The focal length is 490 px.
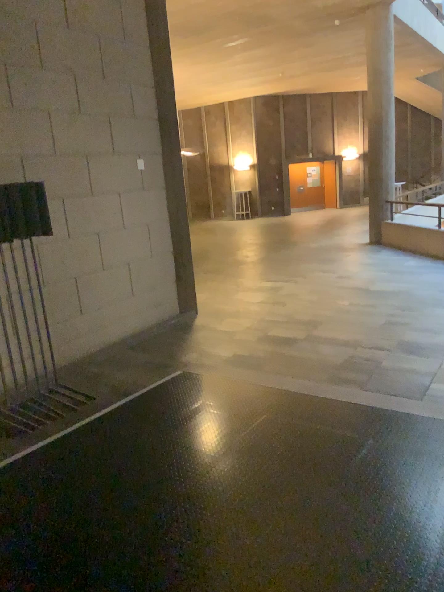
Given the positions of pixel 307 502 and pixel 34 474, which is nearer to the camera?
pixel 307 502

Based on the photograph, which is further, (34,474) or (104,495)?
(34,474)

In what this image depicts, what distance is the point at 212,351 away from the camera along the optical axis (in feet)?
16.3

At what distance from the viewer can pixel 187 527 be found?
2.33 meters

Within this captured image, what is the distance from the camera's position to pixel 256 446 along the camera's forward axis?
3059 mm

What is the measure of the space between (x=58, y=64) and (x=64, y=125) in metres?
0.54

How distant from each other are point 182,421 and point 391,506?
1.55 metres

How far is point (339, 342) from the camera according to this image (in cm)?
497

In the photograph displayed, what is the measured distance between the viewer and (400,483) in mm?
2580

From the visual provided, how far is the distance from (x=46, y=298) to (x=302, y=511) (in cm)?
330

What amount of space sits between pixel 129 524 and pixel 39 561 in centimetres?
42

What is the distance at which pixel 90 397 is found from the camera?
407cm

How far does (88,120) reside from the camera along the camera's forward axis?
5.00 meters

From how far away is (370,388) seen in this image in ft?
12.7

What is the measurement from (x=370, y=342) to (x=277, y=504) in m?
2.76

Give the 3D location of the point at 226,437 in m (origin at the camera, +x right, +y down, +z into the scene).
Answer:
(0.04, 0.96, 3.20)

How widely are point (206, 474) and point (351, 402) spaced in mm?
1388

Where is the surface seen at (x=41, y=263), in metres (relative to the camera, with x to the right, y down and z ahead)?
(-1.71, -0.25, 4.67)

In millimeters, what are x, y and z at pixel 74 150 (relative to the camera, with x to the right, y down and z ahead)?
(-1465, -1387, 4891)

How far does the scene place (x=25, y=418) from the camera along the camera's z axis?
379cm
